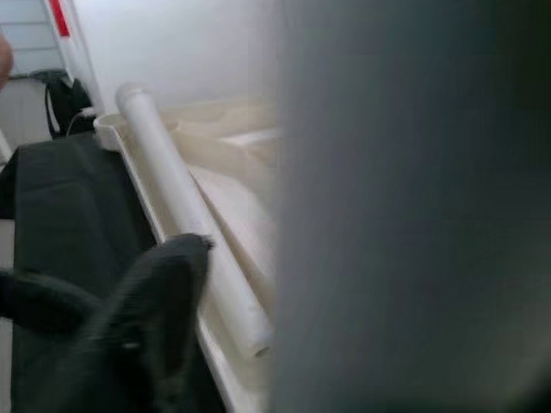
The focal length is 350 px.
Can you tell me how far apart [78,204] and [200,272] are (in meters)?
0.289

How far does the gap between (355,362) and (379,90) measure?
0.070m

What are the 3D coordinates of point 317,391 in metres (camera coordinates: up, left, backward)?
(-0.054, -0.012, -0.099)

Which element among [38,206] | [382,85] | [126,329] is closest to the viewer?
[126,329]

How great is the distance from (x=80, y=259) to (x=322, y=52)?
242mm

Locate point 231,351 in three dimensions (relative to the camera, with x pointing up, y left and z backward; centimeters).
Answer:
(-8.6, 2.6, -19.9)

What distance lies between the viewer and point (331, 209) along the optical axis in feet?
0.372

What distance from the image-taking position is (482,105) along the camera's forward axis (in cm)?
6.5

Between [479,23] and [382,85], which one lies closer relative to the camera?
[479,23]

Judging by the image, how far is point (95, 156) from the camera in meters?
0.395

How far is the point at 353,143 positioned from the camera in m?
0.107

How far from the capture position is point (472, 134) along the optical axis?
0.066m

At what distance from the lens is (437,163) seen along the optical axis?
2.80 inches

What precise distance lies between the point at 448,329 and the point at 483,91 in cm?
4.5

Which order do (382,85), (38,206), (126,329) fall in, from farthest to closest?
(38,206)
(382,85)
(126,329)

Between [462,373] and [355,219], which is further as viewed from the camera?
[355,219]

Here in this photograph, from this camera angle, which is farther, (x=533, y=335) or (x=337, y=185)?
(x=337, y=185)

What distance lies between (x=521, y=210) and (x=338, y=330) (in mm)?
56

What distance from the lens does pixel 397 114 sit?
82 mm

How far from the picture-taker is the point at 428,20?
0.240 ft

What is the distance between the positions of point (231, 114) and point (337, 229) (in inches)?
14.92

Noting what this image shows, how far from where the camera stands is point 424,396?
2.71 inches

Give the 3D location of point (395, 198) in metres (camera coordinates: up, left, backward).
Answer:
(0.001, -0.027, -0.079)
